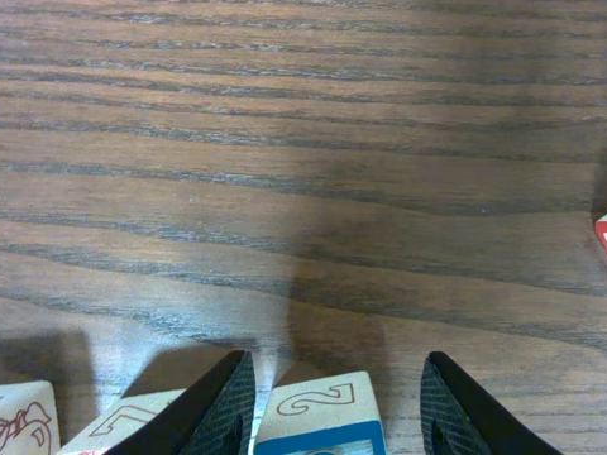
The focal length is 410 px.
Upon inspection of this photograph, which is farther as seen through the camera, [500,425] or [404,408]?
[404,408]

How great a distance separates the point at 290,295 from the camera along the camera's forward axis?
0.122 meters

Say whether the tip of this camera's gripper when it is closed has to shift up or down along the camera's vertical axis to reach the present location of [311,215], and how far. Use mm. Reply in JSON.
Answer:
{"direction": "up", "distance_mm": 37}

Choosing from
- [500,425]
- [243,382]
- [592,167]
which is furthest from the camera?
[592,167]

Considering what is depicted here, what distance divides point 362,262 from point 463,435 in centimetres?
6.2

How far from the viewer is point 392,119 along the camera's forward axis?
4.70 inches

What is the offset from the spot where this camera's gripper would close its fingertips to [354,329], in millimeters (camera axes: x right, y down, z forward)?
(9, -4, 26)

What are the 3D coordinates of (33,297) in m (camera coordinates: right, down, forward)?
(-0.080, 0.021, 0.127)

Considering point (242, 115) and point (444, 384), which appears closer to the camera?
point (444, 384)

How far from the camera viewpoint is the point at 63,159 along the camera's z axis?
4.96 inches

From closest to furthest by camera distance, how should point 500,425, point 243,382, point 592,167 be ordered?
point 500,425 < point 243,382 < point 592,167

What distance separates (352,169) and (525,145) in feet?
0.171

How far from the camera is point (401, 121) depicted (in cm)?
11.9

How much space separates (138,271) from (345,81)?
0.083 metres

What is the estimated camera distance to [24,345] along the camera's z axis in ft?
0.417

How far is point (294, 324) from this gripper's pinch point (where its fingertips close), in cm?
2.9

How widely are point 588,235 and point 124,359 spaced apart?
5.64 inches

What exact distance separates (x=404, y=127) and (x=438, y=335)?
0.063m

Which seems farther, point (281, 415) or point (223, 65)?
point (223, 65)

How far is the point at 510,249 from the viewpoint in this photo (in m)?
0.118

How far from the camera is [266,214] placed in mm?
122

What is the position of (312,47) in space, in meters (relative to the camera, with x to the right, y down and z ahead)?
(0.003, -0.053, 0.121)

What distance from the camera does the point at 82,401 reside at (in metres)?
0.126

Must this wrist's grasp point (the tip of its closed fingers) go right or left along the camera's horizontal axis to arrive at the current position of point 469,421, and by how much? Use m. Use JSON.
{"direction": "right", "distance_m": 0.019}

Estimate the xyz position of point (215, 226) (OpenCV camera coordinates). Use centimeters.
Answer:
(-2.6, 0.0, 12.3)

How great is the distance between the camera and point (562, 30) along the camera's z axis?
11.6 centimetres

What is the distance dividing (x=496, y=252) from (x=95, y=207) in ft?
0.392
